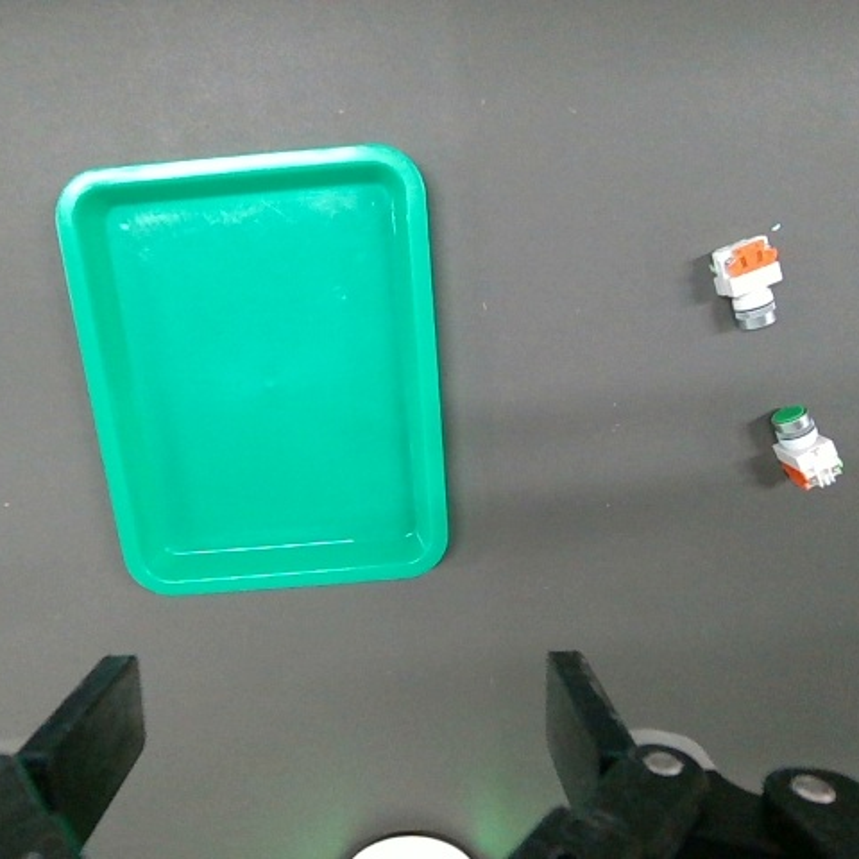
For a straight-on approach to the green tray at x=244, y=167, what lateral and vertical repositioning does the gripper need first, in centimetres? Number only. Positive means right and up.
[-9.3, 22.4]
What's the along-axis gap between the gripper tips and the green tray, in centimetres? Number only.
34.5
